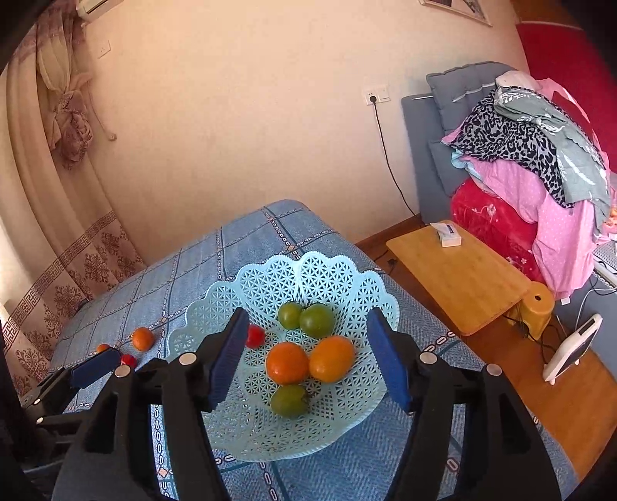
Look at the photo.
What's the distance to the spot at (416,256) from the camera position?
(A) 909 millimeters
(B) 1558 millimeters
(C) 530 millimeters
A
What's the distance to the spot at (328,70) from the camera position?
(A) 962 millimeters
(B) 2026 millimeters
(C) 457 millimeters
A
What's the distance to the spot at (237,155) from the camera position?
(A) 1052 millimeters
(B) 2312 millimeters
A
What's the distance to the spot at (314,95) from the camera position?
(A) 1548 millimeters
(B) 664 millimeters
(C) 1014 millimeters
C
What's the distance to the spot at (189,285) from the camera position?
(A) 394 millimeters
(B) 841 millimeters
A
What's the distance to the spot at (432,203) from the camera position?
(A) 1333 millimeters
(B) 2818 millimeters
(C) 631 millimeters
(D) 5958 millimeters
A
